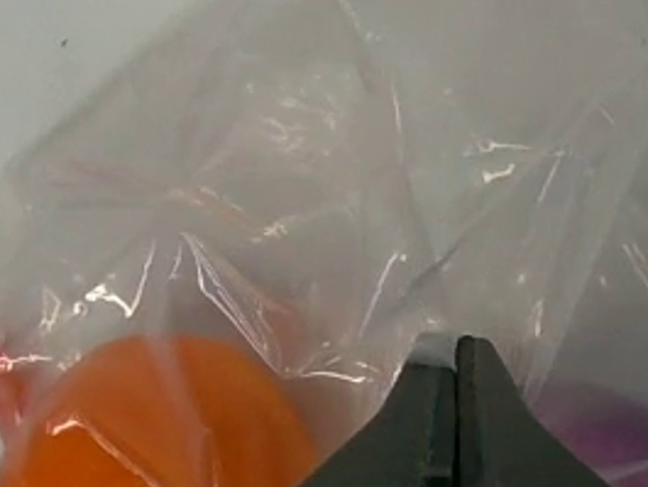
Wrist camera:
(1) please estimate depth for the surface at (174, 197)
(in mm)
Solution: 271 millimeters.
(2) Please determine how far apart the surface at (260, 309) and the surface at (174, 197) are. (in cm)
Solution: 4.2 centimeters.
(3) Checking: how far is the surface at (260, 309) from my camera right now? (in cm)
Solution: 25.5 centimeters.
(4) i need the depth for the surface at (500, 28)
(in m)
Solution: 0.215 meters.
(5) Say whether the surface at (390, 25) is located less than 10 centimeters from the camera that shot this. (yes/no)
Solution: No.
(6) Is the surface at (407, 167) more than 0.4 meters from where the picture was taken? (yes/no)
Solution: No.
